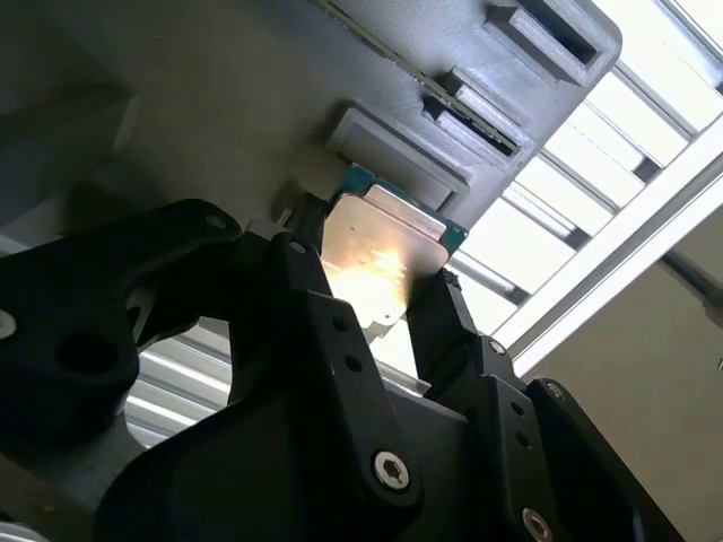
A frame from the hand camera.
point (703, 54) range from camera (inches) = 6.7
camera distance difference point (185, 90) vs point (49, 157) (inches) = 1.4
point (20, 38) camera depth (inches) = 6.2
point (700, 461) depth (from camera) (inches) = 64.7
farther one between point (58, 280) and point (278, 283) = point (278, 283)
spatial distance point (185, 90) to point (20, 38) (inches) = 2.3
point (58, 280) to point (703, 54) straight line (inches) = 8.7
